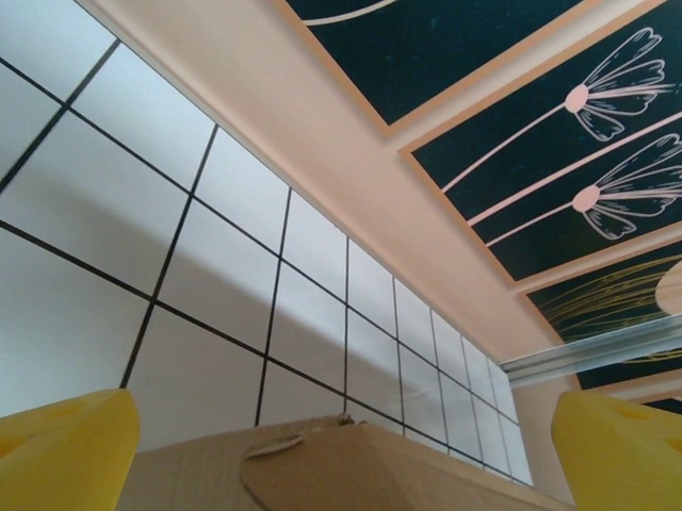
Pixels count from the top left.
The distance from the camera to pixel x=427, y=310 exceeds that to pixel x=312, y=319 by 23 centimeters.
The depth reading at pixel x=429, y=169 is 49 centimeters.
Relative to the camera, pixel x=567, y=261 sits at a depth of 61 centimeters.
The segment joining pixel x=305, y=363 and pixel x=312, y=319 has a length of 5 centimeters.
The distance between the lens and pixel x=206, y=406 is 27 centimeters.
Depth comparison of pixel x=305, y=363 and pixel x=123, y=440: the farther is pixel x=305, y=363.
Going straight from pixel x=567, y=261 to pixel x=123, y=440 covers 64 centimeters.
